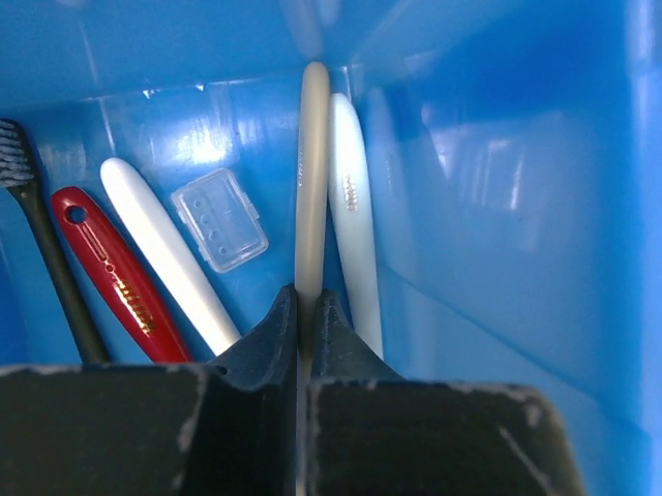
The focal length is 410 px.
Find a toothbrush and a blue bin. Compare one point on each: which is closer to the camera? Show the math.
Toothbrush: pixel (146, 219), depth ≈ 12.8 cm
Blue bin: pixel (511, 113), depth ≈ 6.8 cm
Compare the depths: 6.8 < 12.8
Closer: blue bin
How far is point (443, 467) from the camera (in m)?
0.030
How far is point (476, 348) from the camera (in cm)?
9.7
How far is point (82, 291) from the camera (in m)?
0.136
